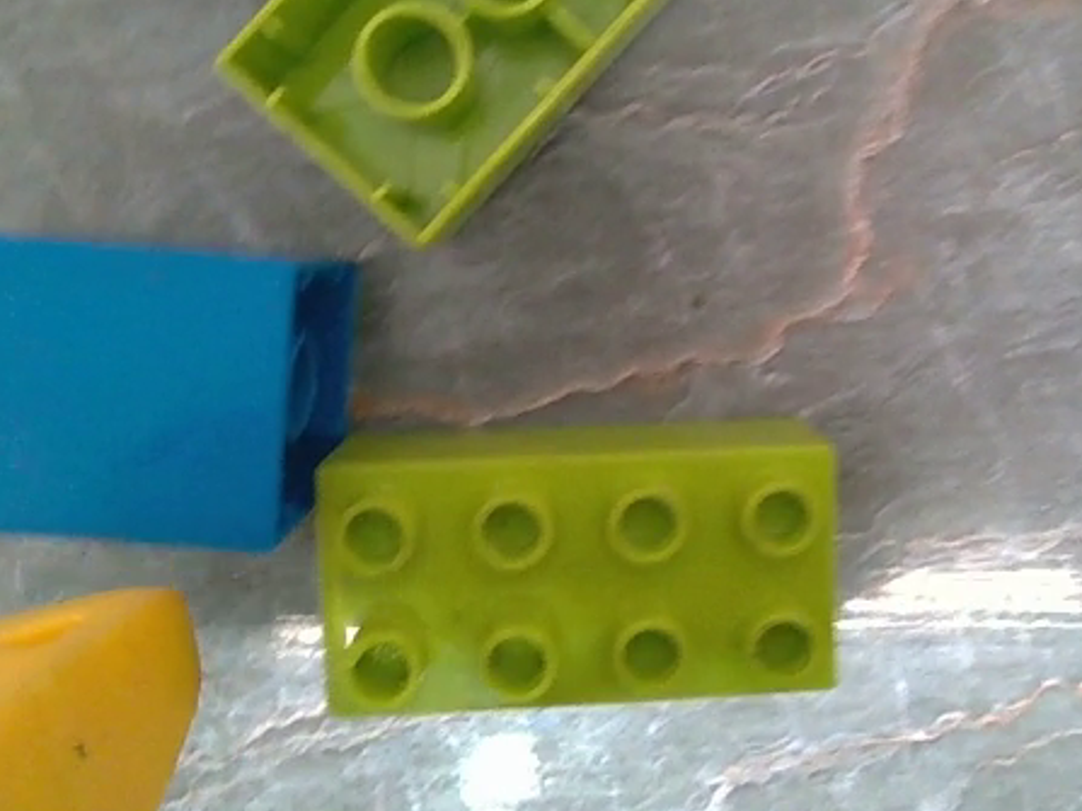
Turn this photo 90° to the right: does the long lime green lego @ column 589, row 565 end up below or above the big blue brick @ column 119, row 390? Return JSON.
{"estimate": "below"}
If someone behind the camera can't find the long lime green lego @ column 589, row 565, should I say check to the right or left of the big blue brick @ column 119, row 390? Return JSON.
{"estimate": "right"}
